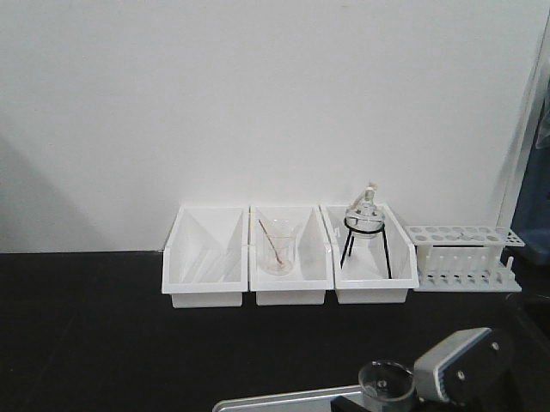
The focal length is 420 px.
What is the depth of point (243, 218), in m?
0.939
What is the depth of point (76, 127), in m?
0.875
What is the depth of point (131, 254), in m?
0.988
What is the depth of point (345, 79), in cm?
85.1
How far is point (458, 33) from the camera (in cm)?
82.6
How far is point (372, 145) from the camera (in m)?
0.906
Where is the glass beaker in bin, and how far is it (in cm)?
(279, 237), 96.9 cm
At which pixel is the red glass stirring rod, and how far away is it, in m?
(278, 259), 0.928 m
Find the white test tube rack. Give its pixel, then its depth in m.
(449, 257), 0.895 m
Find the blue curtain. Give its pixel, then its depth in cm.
(529, 232), 96.6 cm
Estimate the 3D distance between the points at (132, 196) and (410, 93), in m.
0.635
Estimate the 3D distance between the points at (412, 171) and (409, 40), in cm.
27.3
